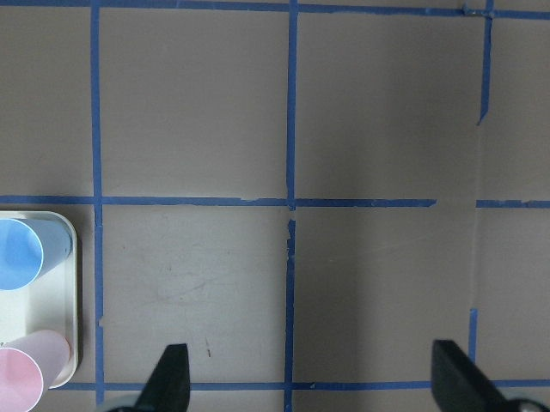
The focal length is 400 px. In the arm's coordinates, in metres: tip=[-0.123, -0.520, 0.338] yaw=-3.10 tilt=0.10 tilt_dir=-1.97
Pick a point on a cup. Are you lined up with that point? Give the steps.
Cup: pixel (43, 253)
Going straight down, the gripper lands at: (277, 247)
Offset right in the picture: about -0.246 m
Offset up in the picture: about 0.009 m
Picture right, in the arm's axes = (cos(yaw), sin(yaw)) = (cos(-3.10), sin(-3.10)) = (-0.999, -0.042)
Picture up, in the arm's axes = (-sin(yaw), cos(yaw)) = (0.042, -0.999)
Move = offset right * picture right + offset up * picture up = -0.246 * (-0.999, -0.042) + 0.009 * (0.042, -0.999) = (0.246, 0.001) m
Target = tip + move = (-0.123, -0.520) + (0.246, 0.001) = (0.123, -0.519) m
Length of the move = sqrt(0.246^2 + 0.001^2) = 0.246 m
Lined up (within 0.02 m)? 0.246 >= 0.02, so no
